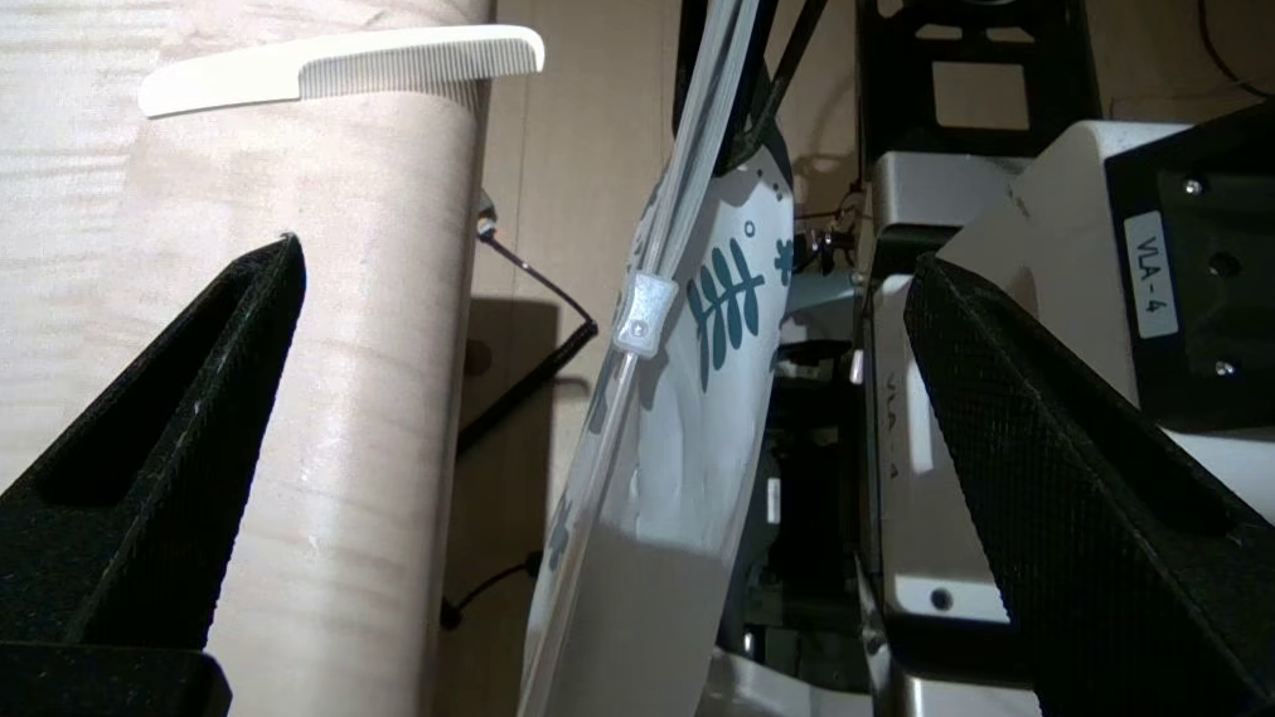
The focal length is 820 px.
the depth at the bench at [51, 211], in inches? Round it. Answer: 13 in
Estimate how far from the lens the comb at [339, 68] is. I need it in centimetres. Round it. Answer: 34 cm
